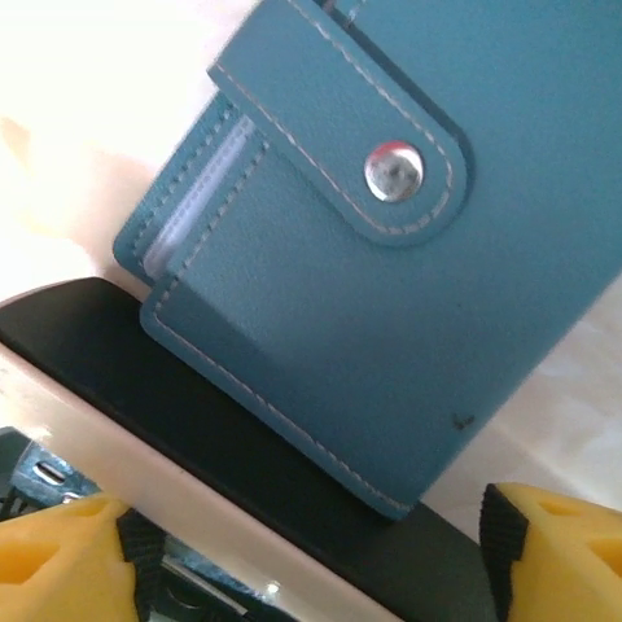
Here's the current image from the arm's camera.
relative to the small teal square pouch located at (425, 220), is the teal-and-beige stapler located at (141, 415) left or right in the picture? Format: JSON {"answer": "left"}
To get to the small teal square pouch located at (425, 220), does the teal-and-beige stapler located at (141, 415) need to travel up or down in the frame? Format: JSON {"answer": "up"}
